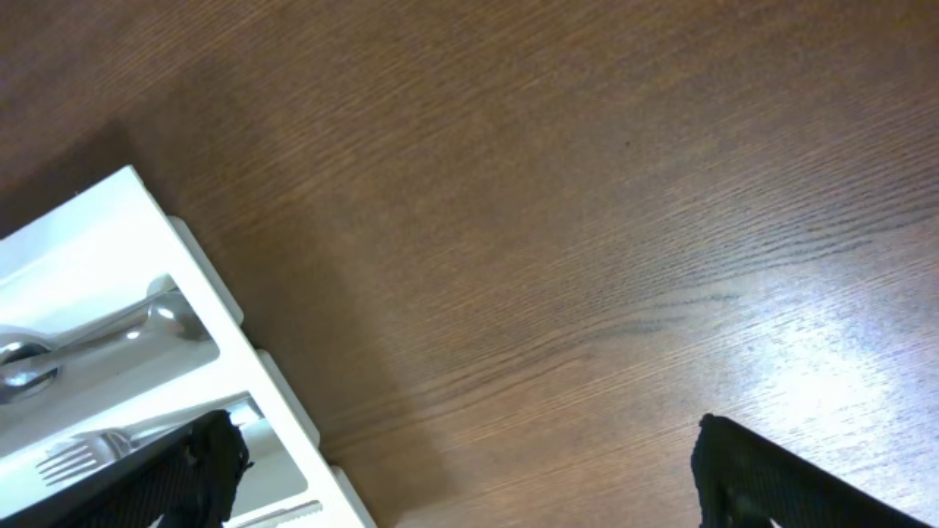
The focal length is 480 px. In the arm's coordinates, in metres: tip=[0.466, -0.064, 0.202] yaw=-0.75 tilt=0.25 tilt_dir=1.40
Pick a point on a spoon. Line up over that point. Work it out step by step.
Spoon: pixel (170, 320)
Spot straight below the gripper: (513, 244)
Gap right in the image ≈ -0.248 m
Gap up in the image ≈ -0.063 m
Image right, in the arm's axes = (cos(yaw), sin(yaw)) = (cos(-0.75), sin(-0.75)) = (0.732, -0.682)
Image up, in the arm's axes = (-sin(yaw), cos(yaw)) = (0.682, 0.732)
Move = gap right × image right + gap up × image up = -0.248 × (0.732, -0.682) + (-0.063) × (0.682, 0.732) = (-0.225, 0.123) m
Goal = tip + move = (0.466, -0.064) + (-0.225, 0.123) = (0.241, 0.059) m
Length of the move = √((-0.225)² + 0.123²) = 0.256 m
Lined up before moving (within 0.02 m)? 0.256 ≥ 0.02, so no
